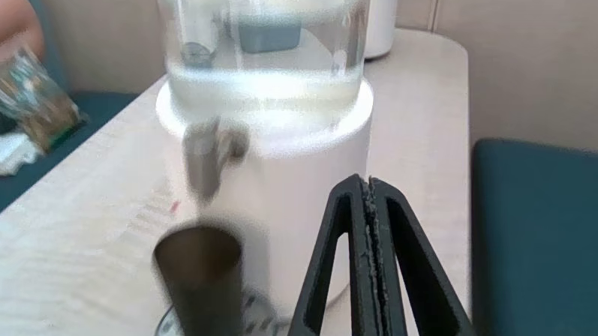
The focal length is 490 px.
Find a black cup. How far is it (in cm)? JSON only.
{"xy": [196, 256], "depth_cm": 45.2}
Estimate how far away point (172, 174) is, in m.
0.47
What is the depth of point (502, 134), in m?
1.47
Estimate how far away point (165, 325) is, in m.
0.49
